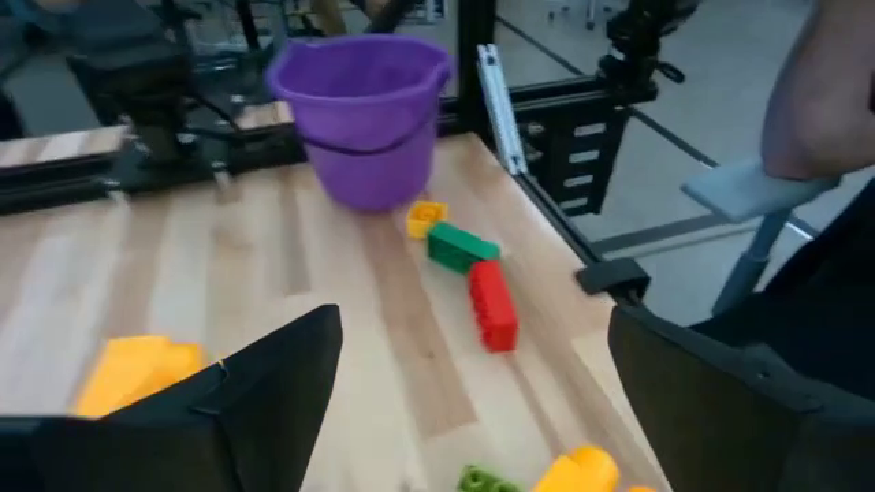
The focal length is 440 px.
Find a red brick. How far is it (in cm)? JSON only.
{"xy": [492, 304], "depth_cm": 31.7}
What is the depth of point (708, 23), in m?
3.636
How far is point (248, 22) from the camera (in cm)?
272.4
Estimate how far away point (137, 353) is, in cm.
29.2
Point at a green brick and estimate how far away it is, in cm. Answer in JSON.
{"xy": [464, 246], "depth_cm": 36.4}
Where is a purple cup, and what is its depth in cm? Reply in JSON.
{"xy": [362, 115], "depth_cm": 34.6}
